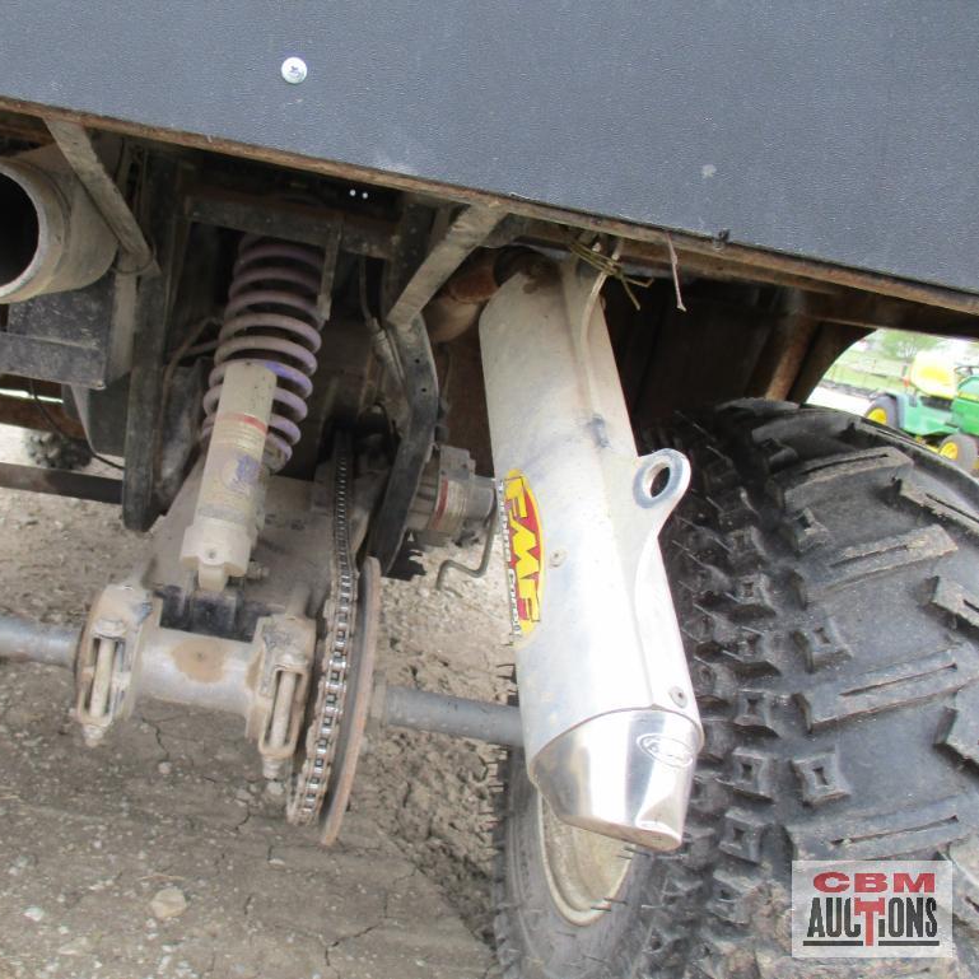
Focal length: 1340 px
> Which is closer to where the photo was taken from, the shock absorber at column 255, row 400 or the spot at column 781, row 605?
Pretty sure it's the spot at column 781, row 605.
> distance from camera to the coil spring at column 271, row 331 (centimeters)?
Roughly 118.5 cm from the viewpoint.
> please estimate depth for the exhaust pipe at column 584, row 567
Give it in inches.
The depth is 33.8 in.
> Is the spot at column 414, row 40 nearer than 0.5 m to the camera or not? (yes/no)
No.
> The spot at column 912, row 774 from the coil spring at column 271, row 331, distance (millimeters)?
Approximately 619 mm.
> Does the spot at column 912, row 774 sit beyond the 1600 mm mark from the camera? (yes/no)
No.
